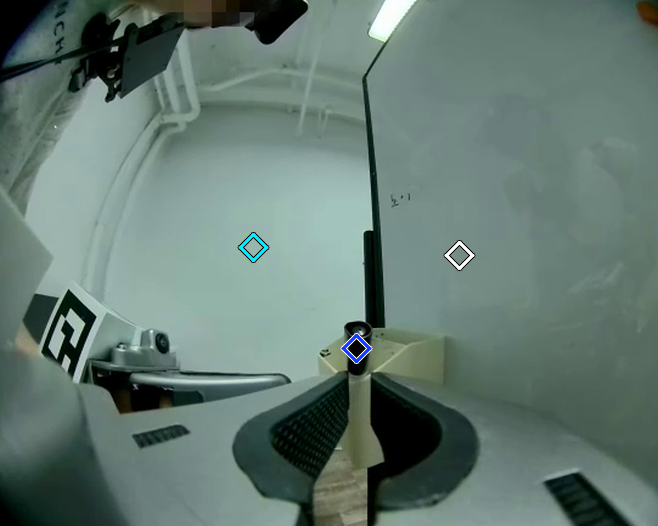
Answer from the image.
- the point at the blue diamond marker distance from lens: 4 in
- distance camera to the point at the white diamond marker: 6 in
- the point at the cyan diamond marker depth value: 57 in
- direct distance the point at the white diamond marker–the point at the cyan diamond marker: 59 in
